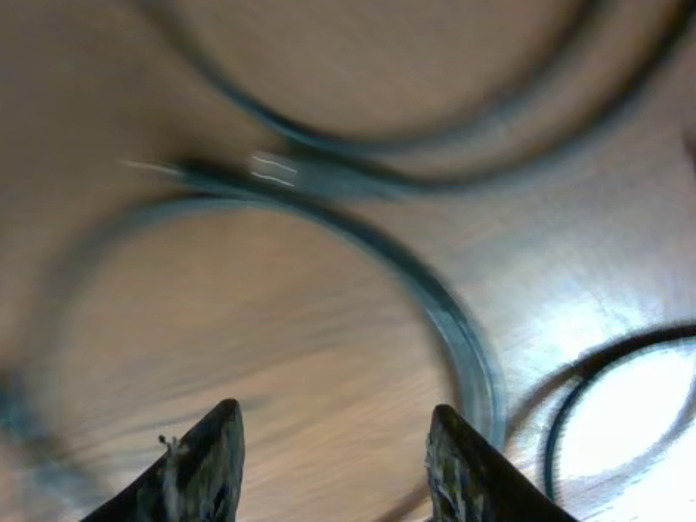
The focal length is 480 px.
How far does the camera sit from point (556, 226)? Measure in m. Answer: Its depth is about 0.170m.
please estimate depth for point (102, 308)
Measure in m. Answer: 0.179m, roughly.
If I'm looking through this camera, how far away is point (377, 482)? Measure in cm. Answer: I'd say 19.2cm.
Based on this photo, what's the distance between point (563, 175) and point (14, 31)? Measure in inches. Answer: Around 7.6in.
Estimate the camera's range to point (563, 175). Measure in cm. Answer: Close to 16.6cm.
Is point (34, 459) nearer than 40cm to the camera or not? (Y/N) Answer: Y
